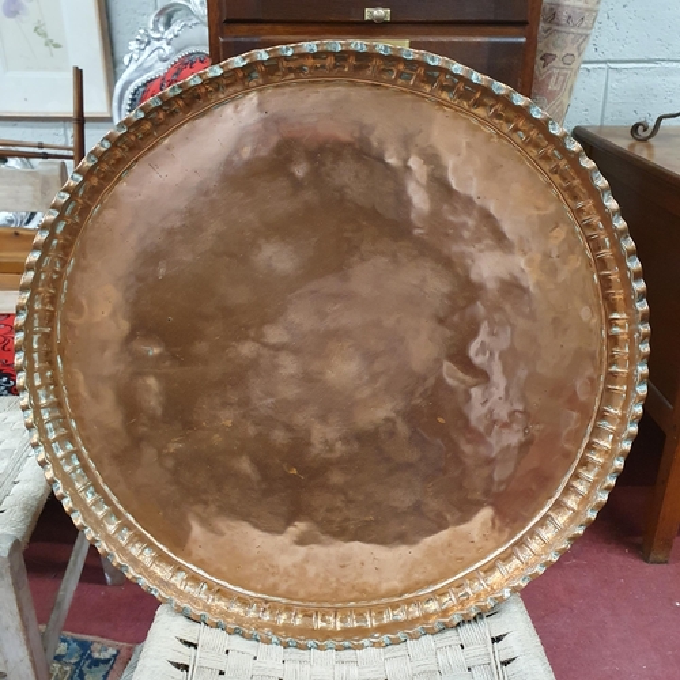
* **the scalloped copper rim at pixel (278, 608) camera range:** 1.27 m.
* **the scalloped copper rim at pixel (278, 608) width (real):** 0.74 m.
* **the large round copper tray at pixel (332, 342) - width:** 0.75 m.
* **the wooden drawer front at pixel (452, 48) distance from viewpoint:** 1.38 m.
* **longest side of the wooden drawer front at pixel (452, 48):** 0.42 m.
